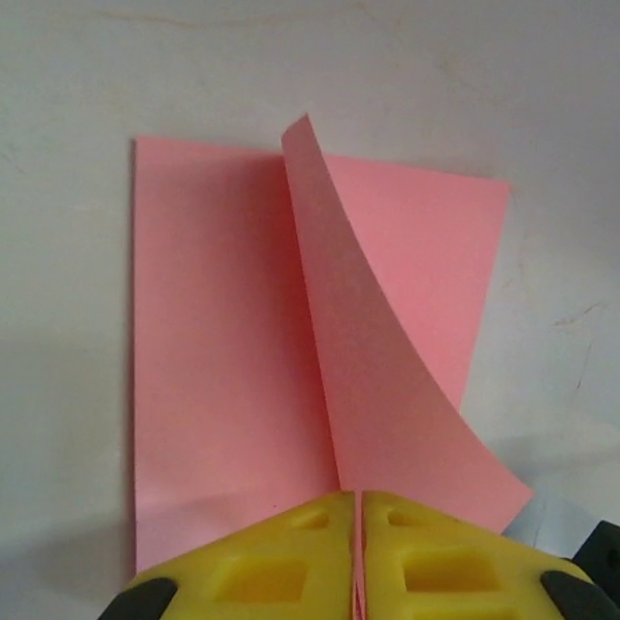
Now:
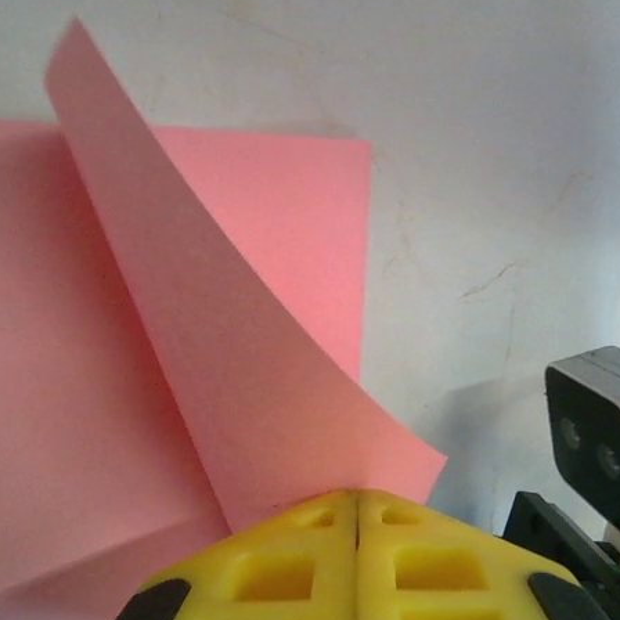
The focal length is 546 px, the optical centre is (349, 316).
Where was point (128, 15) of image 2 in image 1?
[374, 64]
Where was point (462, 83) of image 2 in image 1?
[589, 141]
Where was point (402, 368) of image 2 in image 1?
[496, 379]
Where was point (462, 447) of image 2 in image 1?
[528, 462]
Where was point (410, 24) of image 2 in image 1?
[559, 88]
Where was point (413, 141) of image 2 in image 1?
[543, 186]
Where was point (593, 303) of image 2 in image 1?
out of view
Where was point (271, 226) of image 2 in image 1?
[431, 240]
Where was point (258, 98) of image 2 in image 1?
[443, 136]
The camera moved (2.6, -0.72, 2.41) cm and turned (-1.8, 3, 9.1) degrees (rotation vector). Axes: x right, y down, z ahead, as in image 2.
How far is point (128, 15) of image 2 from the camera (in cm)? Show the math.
Same point in image 1: (374, 64)
Lens distortion: small
Corrected for the turn = (374, 64) rotated by (1.8, -3, -9.1) degrees = (303, 44)
Shift in x = 303 − 128 = 175 px
Pixels from centre = 303 − 349 = -46 px
Depth = (focal length × move right − pixels from centre × move ahead) / shift = (546 × 2.6 − (-46) × 2.41) / 175 = (1419.6 − (-110.86)) / 175 = 1530.46 / 175 = 8.7 cm
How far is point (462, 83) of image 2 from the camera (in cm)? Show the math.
Same point in image 1: (589, 141)
Lens distortion: small
Corrected for the turn = (589, 141) rotated by (1.8, -3, -9.1) degrees = (527, 92)
Shift in x = 527 − 462 = 65 px
Pixels from centre = 527 − 349 = 178 px
Depth = (focal length × move right − pixels from centre × move ahead) / shift = (546 × 2.6 − 178 × 2.41) / 65 = (1419.6 − 428.98) / 65 = 990.62 / 65 = 15.2 cm
